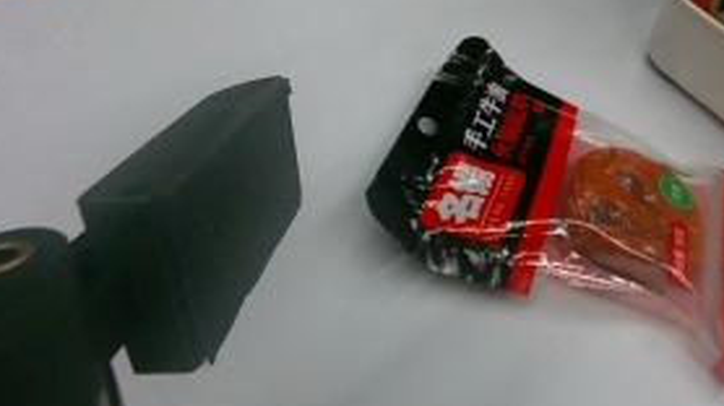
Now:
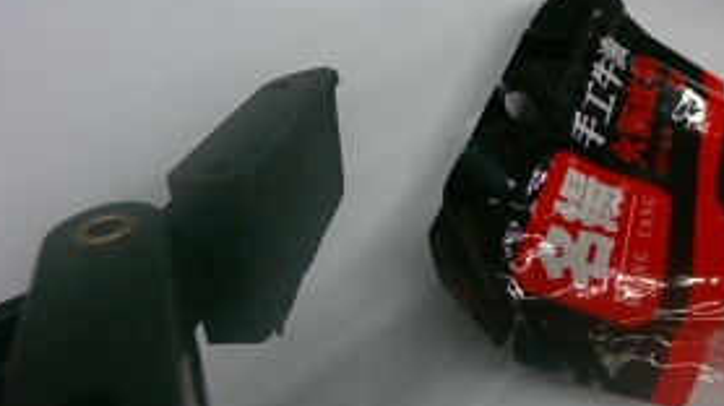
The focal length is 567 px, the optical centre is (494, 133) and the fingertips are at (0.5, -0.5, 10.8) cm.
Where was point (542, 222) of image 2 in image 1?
[440, 191]
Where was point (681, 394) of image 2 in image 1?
[526, 282]
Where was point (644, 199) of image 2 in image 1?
[508, 176]
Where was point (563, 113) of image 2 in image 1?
[457, 129]
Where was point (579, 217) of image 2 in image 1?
[464, 188]
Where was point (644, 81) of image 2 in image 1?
[517, 109]
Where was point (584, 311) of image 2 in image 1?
[461, 234]
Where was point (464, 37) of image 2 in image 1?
[396, 88]
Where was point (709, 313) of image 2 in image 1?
[540, 230]
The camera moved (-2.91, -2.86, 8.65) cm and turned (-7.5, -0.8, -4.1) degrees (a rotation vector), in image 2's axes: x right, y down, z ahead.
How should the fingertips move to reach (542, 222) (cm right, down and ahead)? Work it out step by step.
Match in image 1: (440, 191)
Lens distortion: small
Corrected for the turn = (440, 191) rotated by (7.5, 0.8, 4.1) degrees = (447, 113)
Disparity in y = 113 - 222 = -109 px
Pixels from centre = 113 - 133 = -20 px
Depth = (focal length * move down - pixels from centre * move ahead) / disparity = (567 * (-2.86) - (-20) * 8.65) / (-109) = (-1621.62 - (-173)) / (-109) = -1448.62 / (-109) = 13.3 cm
Right of the camera = (x - centre x) * depth / focal length = (542 - 494) * 13.3 / 567 = 1.1 cm
Down from the camera = (y - centre y) * depth / focal length = (222 - 133) * 13.3 / 567 = 2.1 cm
Offset = (right, down, depth) - fingertips = (1.1, 2.1, 13.3) - (0.5, -0.5, 10.8) = (0.6, 2.6, 2.5) cm
Would the fingertips close on that exact spot? no
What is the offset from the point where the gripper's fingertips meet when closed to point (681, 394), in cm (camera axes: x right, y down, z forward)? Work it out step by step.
Match in image 1: (526, 282)
Lens distortion: small
Corrected for the turn = (526, 282) rotated by (7.5, 0.8, 4.1) degrees = (525, 207)
Disparity in y = 207 - 394 = -187 px
Pixels from centre = 207 - 133 = 74 px
Depth = (focal length * move down - pixels from centre * move ahead) / disparity = (567 * (-2.86) - 74 * 8.65) / (-187) = (-1621.62 - 640.1) / (-187) = -2261.72 / (-187) = 12.1 cm
Right of the camera = (x - centre x) * depth / focal length = (681 - 494) * 12.1 / 567 = 4.0 cm
Down from the camera = (y - centre y) * depth / focal length = (394 - 133) * 12.1 / 567 = 5.6 cm
Offset = (right, down, depth) - fingertips = (4.0, 5.6, 12.1) - (0.5, -0.5, 10.8) = (3.5, 6.1, 1.3) cm
Would the fingertips close on that exact spot? no
